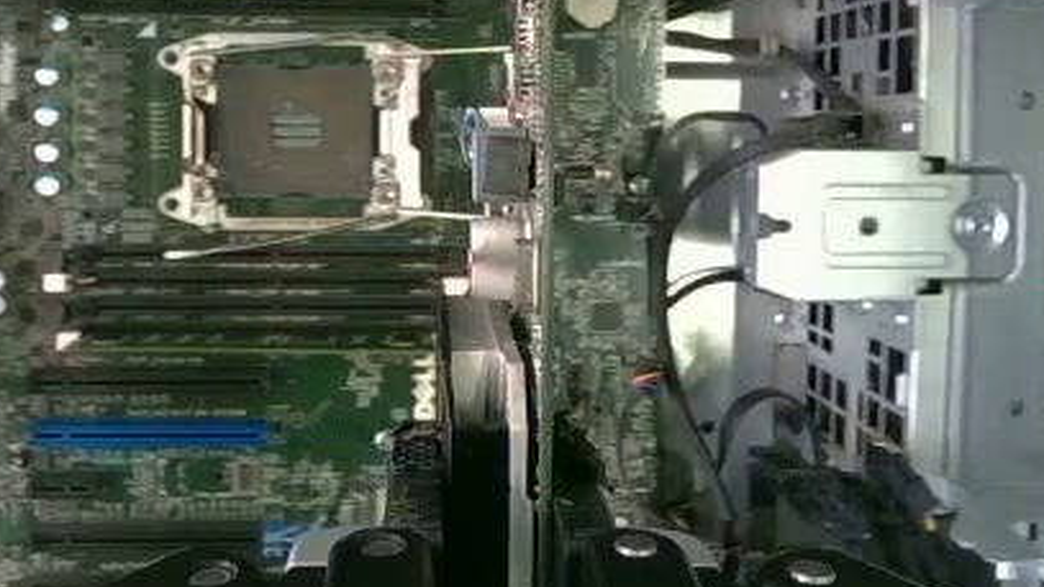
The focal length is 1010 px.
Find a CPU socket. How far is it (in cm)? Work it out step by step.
Position in the image: (293, 119)
Edge pixels: (183, 132), (409, 132)
Size in pixels = 409 - 183 = 226 px
True size ≈ 8.6 cm
Depth = focal length · true size / size in pixels = 1010 · 8.6 / 226 = 38.4 cm
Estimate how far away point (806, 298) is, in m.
0.320
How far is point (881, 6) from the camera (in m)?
0.350
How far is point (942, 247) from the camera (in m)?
0.320
